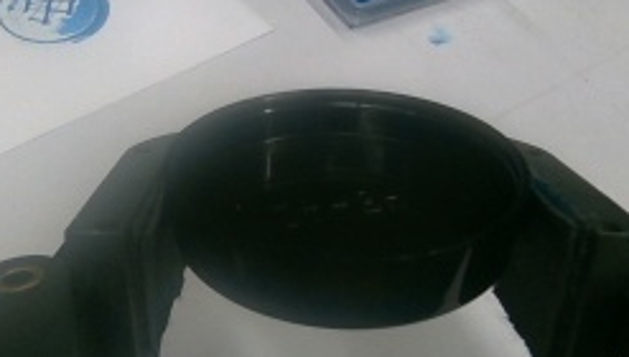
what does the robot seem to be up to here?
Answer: it looks like it's stamping ink marks onto paper.
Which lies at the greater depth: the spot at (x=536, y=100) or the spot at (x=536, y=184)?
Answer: spot at (x=536, y=100)
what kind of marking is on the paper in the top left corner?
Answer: a round blue stamp mark
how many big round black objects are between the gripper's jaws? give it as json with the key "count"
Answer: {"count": 1}
